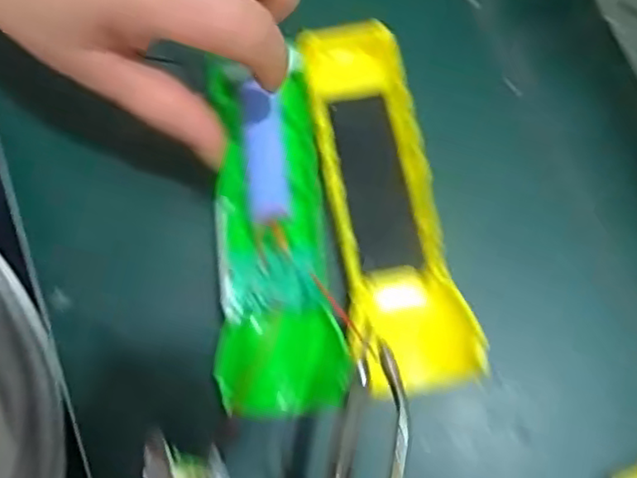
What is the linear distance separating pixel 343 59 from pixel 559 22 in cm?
11.1

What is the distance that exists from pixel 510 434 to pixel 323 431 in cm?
8.5

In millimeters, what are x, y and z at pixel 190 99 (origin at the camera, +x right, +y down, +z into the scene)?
(-47, -52, 246)

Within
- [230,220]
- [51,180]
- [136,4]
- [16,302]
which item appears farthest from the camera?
[16,302]

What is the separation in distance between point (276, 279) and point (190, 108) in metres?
0.077

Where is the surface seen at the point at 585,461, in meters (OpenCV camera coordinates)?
(0.115, 0.096, 0.284)

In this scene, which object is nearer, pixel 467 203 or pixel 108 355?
pixel 108 355

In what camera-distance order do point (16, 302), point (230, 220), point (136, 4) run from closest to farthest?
point (136, 4) → point (230, 220) → point (16, 302)

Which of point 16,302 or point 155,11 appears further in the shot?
point 16,302

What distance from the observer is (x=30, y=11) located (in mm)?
217

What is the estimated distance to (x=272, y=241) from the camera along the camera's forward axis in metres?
0.277

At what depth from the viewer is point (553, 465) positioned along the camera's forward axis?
28.8 centimetres

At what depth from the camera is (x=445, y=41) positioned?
1.106ft

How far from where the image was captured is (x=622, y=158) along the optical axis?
1.039 ft

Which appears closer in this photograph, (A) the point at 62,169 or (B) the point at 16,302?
(A) the point at 62,169

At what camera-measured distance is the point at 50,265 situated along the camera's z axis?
30.4cm

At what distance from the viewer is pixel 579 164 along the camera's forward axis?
1.051 feet

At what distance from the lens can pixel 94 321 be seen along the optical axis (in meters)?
0.299

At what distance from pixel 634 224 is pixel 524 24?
112 millimetres

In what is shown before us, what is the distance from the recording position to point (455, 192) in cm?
33.3

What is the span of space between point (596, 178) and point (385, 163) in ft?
0.600

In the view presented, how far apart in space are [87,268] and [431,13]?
212mm

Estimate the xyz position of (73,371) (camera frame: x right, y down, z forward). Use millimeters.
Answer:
(-109, 59, 295)
